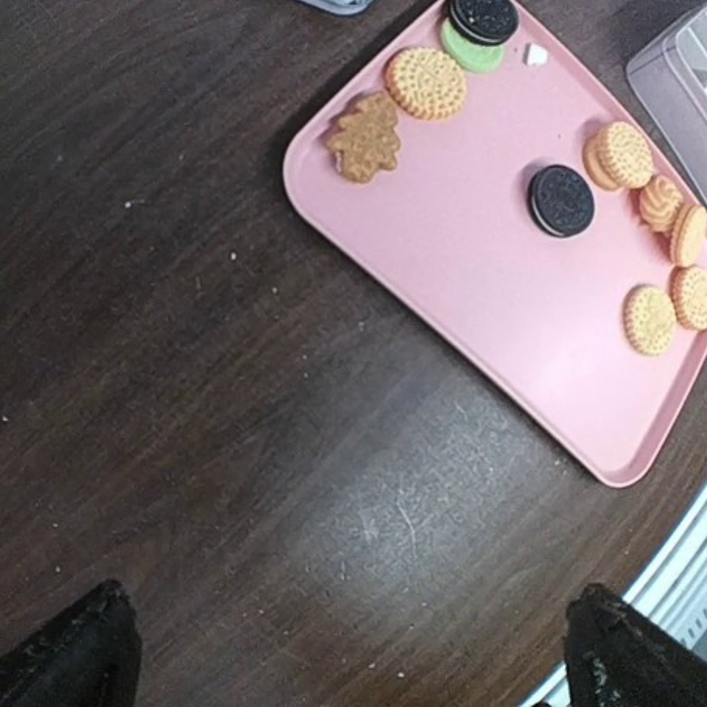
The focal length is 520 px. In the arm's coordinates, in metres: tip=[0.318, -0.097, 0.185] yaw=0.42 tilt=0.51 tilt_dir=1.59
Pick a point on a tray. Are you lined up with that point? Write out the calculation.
Tray: pixel (528, 302)
Where the gripper would land: (279, 463)
Gap right in the picture ≈ 0.147 m
Gap up in the picture ≈ 0.089 m
Picture right, in the arm's axes = (cos(yaw), sin(yaw)) = (cos(0.42), sin(0.42)) = (0.913, 0.408)
Picture up, in the arm's axes = (-sin(yaw), cos(yaw)) = (-0.408, 0.913)
Move = gap right * picture right + gap up * picture up = 0.147 * (0.913, 0.408) + 0.089 * (-0.408, 0.913) = (0.098, 0.141) m
Target = tip + move = (0.318, -0.097) + (0.098, 0.141) = (0.416, 0.044) m
Length of the move = sqrt(0.098^2 + 0.141^2) = 0.172 m
Lined up (within 0.02 m)? 0.172 >= 0.02, so no
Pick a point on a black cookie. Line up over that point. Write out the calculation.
Black cookie: pixel (562, 207)
Where the gripper would land: (279, 463)
Gap right in the picture ≈ 0.168 m
Gap up in the picture ≈ 0.147 m
Picture right, in the arm's axes = (cos(yaw), sin(yaw)) = (cos(0.42), sin(0.42)) = (0.913, 0.408)
Picture up, in the arm's axes = (-sin(yaw), cos(yaw)) = (-0.408, 0.913)
Move = gap right * picture right + gap up * picture up = 0.168 * (0.913, 0.408) + 0.147 * (-0.408, 0.913) = (0.093, 0.203) m
Target = tip + move = (0.318, -0.097) + (0.093, 0.203) = (0.411, 0.106) m
Length of the move = sqrt(0.093^2 + 0.203^2) = 0.223 m
Lined up before the move (within 0.02 m)? 0.223 >= 0.02, so no
